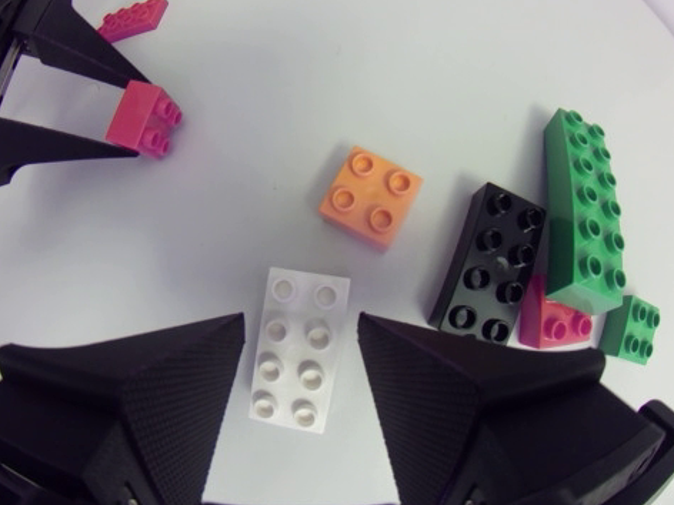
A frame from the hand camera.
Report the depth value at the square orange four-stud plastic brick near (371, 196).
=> 12.3 centimeters
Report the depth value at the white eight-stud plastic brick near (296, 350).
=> 13.9 centimeters
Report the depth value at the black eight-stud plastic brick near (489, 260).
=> 11.9 centimeters
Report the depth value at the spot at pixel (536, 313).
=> 11.8 centimeters
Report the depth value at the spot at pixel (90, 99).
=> 16.4 centimeters
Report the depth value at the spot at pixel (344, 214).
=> 12.3 centimeters
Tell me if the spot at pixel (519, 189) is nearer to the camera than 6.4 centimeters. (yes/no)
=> No
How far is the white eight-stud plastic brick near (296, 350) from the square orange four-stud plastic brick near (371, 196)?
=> 7.4 centimeters
